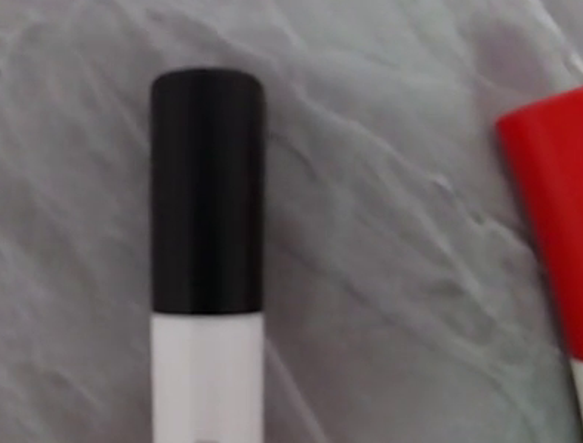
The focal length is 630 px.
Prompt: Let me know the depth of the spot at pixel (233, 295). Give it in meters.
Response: The depth is 0.075 m.

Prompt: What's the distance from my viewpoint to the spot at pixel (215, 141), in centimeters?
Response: 7.5 cm, roughly.

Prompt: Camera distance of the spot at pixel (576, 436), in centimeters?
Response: Roughly 9.4 cm.

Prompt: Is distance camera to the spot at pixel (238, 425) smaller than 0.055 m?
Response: No.

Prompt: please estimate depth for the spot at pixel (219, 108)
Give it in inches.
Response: Close to 3.0 in.

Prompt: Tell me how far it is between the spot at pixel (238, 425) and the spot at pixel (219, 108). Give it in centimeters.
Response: I'd say 3.9 cm.

